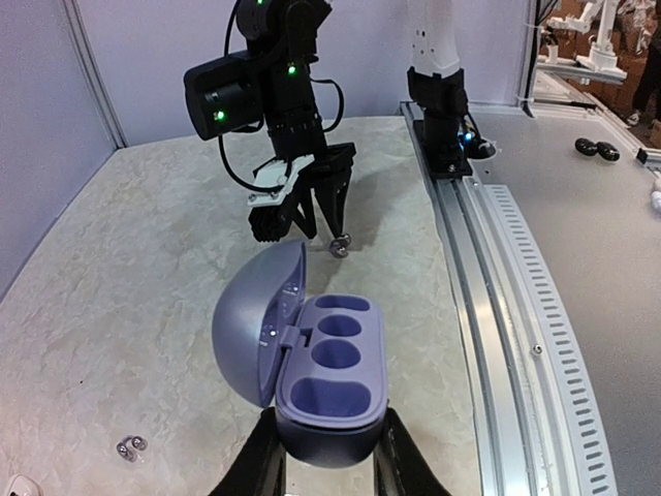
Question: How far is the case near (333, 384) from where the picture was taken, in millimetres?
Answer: 80

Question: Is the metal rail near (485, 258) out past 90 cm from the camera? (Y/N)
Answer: N

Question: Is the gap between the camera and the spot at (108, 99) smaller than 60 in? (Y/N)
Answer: Y

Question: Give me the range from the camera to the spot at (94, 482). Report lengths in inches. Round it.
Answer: 9

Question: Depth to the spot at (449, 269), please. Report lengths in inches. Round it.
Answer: 15

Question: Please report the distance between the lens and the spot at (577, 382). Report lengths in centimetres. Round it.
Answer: 26

